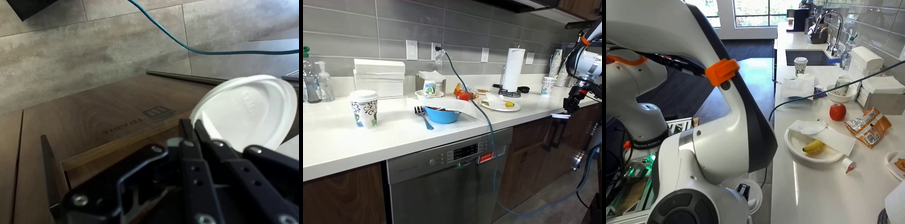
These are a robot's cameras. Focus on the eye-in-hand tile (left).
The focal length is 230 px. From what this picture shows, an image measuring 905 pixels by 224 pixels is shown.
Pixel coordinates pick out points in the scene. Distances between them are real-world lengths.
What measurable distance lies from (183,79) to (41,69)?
0.540m

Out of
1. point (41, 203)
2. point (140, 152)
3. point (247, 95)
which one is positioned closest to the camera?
point (140, 152)

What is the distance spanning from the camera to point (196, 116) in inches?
6.53

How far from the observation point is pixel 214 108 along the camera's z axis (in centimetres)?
17.2

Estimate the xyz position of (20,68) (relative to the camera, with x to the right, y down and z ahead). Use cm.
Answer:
(-47.1, -15.9, 83.4)

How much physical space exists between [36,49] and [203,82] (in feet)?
2.037

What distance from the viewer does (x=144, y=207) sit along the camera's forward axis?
11.4 cm

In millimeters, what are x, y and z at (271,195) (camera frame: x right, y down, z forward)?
(42, 29, 79)

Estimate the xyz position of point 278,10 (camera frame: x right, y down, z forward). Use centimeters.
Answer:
(73.8, -58.3, 131.3)

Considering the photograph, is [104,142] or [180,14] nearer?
[104,142]

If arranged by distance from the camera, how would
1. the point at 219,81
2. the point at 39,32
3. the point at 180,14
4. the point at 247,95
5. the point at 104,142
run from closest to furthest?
the point at 247,95 → the point at 104,142 → the point at 219,81 → the point at 39,32 → the point at 180,14

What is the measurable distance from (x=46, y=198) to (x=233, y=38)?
47.35 inches

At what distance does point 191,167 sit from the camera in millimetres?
98

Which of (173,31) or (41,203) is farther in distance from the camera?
(173,31)

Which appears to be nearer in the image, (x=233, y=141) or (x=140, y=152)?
(x=140, y=152)

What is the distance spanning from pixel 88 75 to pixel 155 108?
524mm

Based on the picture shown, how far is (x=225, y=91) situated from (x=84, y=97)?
2.121 feet

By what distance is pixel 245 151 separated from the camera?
122 mm

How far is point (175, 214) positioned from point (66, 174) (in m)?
0.305

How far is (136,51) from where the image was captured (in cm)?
101.2

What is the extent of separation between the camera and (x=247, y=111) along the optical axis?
181 mm

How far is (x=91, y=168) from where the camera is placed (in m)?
0.353

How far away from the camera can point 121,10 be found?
940mm
